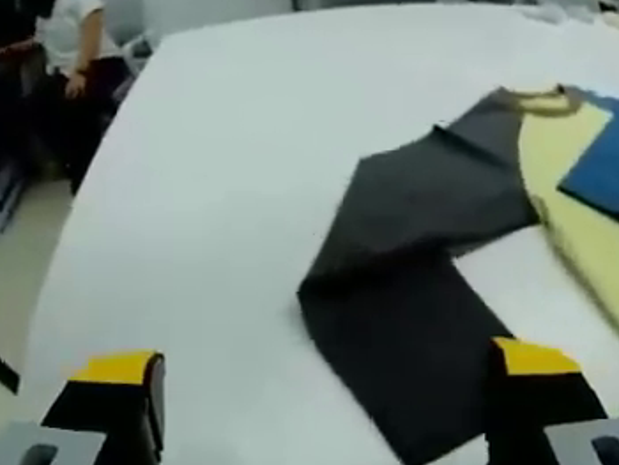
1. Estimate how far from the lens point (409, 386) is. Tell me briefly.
Point (409, 386) appears at a camera distance of 17.1 cm.
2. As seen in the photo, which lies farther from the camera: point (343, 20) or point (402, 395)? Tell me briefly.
Seen from the camera, of point (343, 20) and point (402, 395) the further one is point (343, 20).
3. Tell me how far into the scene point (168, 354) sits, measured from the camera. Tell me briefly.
From the lens, point (168, 354) is about 19.7 cm away.
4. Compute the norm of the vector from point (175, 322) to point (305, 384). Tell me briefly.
The real-world distance between point (175, 322) and point (305, 384) is approximately 8.7 cm.
